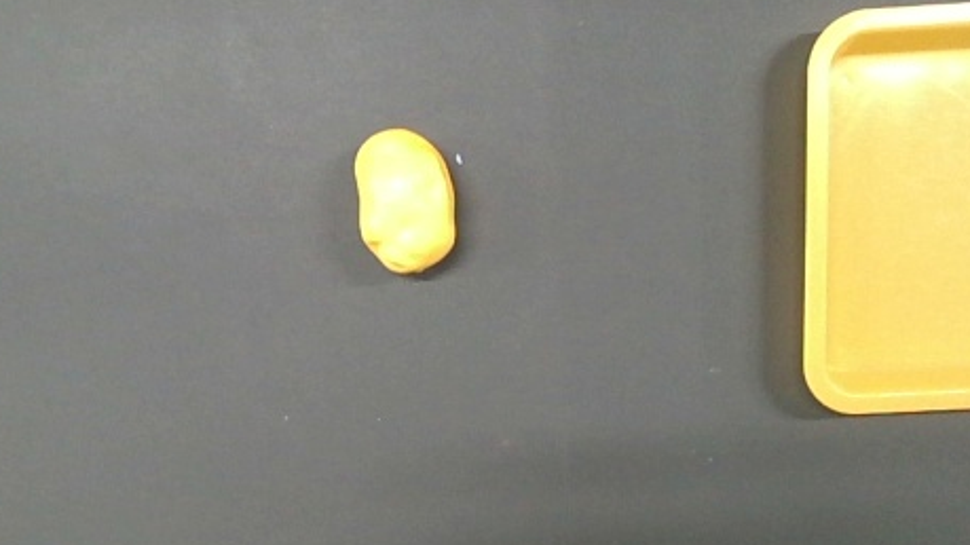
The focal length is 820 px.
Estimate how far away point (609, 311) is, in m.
0.575
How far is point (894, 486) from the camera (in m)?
0.586
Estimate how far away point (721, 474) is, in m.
0.589
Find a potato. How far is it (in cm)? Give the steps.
Location: (408, 201)
Edge pixels: (400, 127), (413, 276)
Span in pixels = √((413 - 400)² + (276 - 127)²) = 150 px
Real span ≈ 9.7 cm
Depth = focal length × real span / span in pixels = 820 × 9.7 / 150 = 53.0 cm
